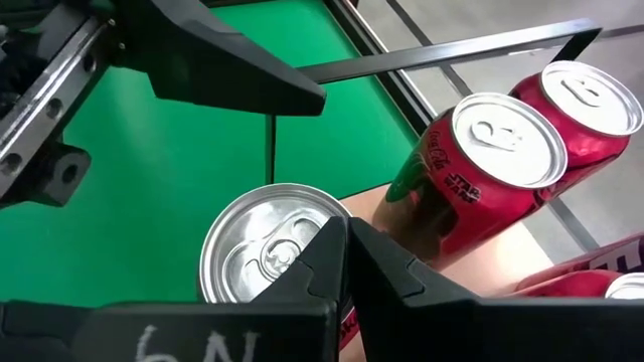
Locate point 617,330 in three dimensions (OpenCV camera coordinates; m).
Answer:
(0.033, 0.017, 0.036)

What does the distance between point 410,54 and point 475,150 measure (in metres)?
0.051

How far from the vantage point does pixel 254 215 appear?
0.110m

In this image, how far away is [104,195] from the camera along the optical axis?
0.915 ft

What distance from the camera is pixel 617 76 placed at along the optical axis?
6.453 feet

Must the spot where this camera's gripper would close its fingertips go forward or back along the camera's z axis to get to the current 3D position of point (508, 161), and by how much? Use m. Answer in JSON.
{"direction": "forward", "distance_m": 0.029}

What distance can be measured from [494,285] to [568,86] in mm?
142

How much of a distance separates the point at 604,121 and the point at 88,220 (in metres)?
0.353

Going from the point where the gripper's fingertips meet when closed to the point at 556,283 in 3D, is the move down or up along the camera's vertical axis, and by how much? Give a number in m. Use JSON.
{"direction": "down", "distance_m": 0.025}

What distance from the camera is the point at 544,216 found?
53.81 inches

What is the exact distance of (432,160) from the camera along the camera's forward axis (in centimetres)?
15.1

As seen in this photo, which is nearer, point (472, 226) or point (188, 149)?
point (472, 226)

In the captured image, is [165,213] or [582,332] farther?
[165,213]

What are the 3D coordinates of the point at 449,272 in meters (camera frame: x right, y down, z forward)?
(0.094, 0.067, 0.238)

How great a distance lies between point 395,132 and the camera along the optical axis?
363 millimetres

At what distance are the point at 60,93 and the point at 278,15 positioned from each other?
0.395 metres

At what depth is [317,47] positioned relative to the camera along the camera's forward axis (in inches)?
16.50

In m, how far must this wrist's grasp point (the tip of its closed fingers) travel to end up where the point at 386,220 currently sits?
0.100

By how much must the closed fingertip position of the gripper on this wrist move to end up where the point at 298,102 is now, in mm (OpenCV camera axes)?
(-18, -45, 4)

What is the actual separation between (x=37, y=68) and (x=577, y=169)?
23.2cm

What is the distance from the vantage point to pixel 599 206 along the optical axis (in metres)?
1.432

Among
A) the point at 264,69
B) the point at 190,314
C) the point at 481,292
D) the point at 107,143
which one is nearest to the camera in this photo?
the point at 190,314

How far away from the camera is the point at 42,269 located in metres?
0.242

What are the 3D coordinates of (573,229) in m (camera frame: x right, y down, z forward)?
(1.057, 0.208, 1.350)

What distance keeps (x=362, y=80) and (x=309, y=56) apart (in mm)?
74

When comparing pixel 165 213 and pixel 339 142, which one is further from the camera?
pixel 339 142

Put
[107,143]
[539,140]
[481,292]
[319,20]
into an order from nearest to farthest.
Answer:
1. [539,140]
2. [481,292]
3. [107,143]
4. [319,20]
